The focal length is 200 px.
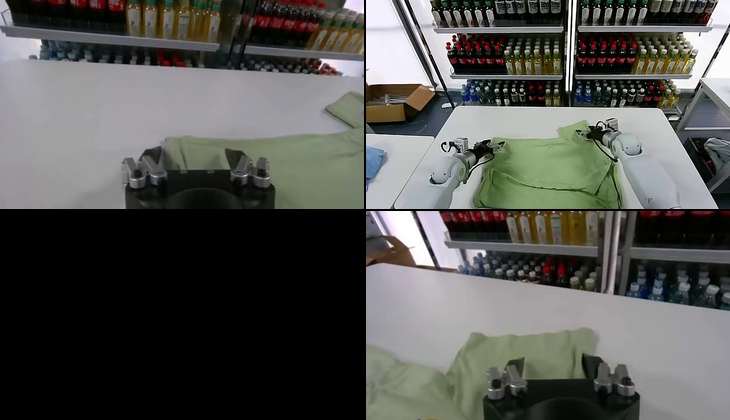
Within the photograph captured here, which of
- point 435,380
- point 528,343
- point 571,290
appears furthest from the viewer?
point 571,290

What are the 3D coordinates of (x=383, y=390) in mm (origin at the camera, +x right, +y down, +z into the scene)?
(-185, 85, 222)

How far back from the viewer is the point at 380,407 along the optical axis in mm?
207

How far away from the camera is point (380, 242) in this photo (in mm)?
2504

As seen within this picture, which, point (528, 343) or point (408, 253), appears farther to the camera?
point (408, 253)

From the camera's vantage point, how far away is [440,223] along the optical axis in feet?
6.457

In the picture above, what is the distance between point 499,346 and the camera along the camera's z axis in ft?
0.856

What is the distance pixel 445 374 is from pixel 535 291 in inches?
8.19

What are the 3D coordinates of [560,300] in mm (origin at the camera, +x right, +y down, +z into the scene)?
(20, -26, 338)

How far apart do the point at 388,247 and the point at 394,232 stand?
253mm

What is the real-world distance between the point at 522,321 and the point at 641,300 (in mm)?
190

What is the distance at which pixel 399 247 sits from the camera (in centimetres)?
233.9

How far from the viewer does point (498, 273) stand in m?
1.057

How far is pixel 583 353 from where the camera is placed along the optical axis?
228mm

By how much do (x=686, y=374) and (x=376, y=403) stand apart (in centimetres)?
32.5

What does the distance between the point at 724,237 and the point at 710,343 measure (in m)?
0.562

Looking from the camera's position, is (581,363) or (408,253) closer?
(581,363)

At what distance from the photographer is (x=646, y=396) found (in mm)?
184

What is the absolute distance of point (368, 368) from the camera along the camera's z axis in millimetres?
256

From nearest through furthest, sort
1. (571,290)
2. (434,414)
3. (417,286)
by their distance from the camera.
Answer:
1. (434,414)
2. (571,290)
3. (417,286)

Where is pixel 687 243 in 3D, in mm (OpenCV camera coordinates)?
(455, -234, 639)

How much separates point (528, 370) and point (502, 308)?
0.148 m
